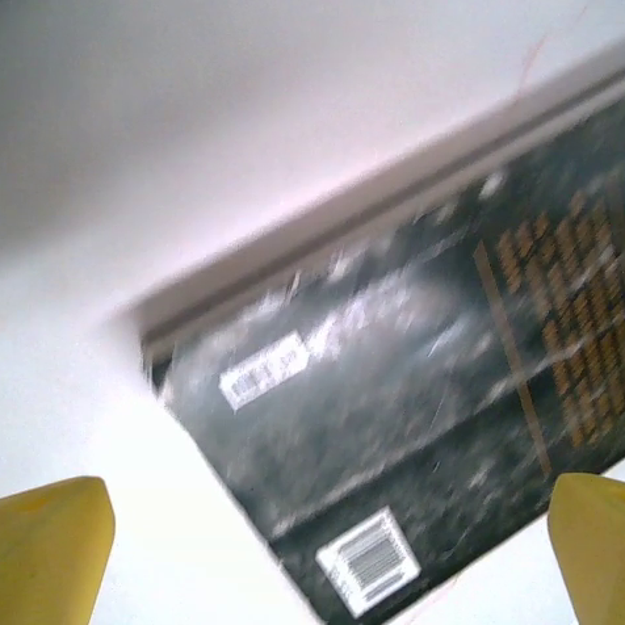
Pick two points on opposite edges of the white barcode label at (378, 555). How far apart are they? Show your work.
True size ≈ 3.1 cm
Edge pixels: (333, 586), (404, 539)
Apparent size = √((404 − 333)² + (586 − 539)²) = 85 px
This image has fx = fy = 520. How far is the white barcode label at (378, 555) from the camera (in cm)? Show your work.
Depth = focal length × true size / apparent size = 520 × 3.1 / 85 = 19.0 cm
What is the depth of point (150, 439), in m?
0.162
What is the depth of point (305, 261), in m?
0.156
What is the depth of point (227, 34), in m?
0.136
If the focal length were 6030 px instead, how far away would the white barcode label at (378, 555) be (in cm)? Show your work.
Depth = focal length × true size / apparent size = 6030 × 3.1 / 85 = 219.9 cm
